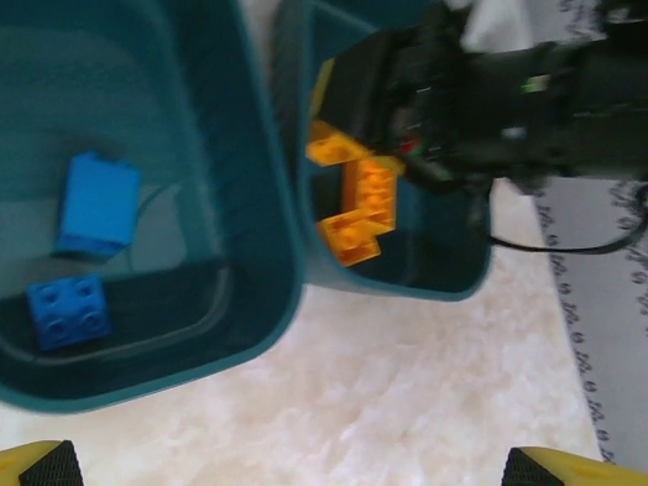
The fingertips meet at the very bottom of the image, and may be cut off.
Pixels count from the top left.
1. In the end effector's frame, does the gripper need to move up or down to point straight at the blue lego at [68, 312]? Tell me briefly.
Shift down.
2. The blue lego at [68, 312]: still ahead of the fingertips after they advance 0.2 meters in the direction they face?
Nope.
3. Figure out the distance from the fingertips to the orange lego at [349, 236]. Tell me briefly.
Approximately 0.226 meters.
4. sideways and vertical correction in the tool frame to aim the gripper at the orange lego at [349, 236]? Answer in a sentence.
It's 0.036 meters to the right and 0.032 meters down in the gripper's frame.
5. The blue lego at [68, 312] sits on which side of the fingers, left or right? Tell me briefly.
For the blue lego at [68, 312], it's left.
